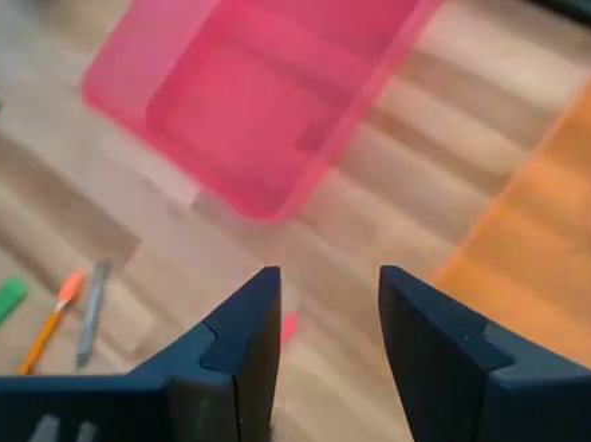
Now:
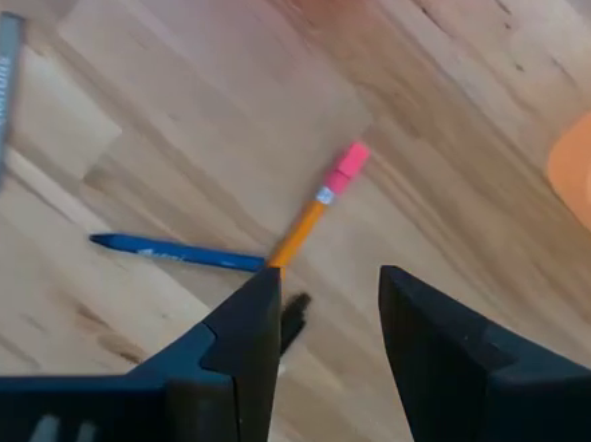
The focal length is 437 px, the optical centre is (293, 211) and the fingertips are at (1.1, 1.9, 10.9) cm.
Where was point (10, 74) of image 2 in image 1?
[98, 295]
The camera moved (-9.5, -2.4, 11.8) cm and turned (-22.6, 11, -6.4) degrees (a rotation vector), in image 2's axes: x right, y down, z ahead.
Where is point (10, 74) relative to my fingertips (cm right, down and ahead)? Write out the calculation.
In image 1: (98, 295)
Lens distortion: small, but the shift is too small to rely on once the turn is undone
Estimated depth: about 19.7 cm
Right of the camera: about -13.0 cm
Down from the camera: about -6.3 cm
From the fingertips = (right, down, depth) - fingertips = (-13.0, -6.3, 19.7) - (1.1, 1.9, 10.9) = (-14.1, -8.2, 8.8) cm
Would the fingertips close on that exact spot? no
